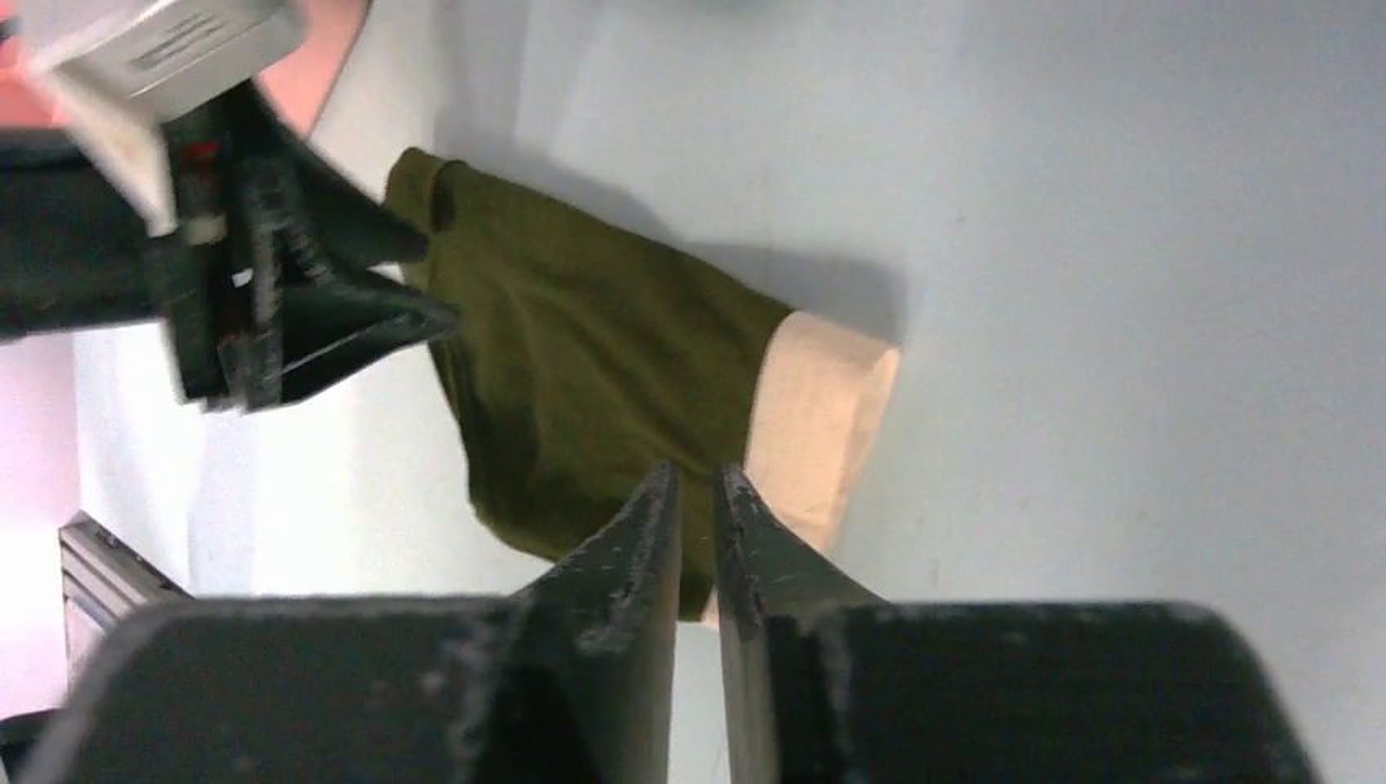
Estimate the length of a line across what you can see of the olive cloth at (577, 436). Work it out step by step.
True span ≈ 14.2 cm
Endpoints: (529, 552), (659, 243)
Apparent span = sqrt((659 - 529)^2 + (552 - 243)^2) = 335 px
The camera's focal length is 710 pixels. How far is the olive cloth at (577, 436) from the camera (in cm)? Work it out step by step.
Depth = focal length * true span / apparent span = 710 * 14.2 / 335 = 30.1 cm
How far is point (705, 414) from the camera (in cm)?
26.3
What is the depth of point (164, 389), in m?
0.526
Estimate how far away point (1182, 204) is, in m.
0.187
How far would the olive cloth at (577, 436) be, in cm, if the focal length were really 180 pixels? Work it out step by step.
Depth = focal length * true span / apparent span = 180 * 14.2 / 335 = 7.6 cm
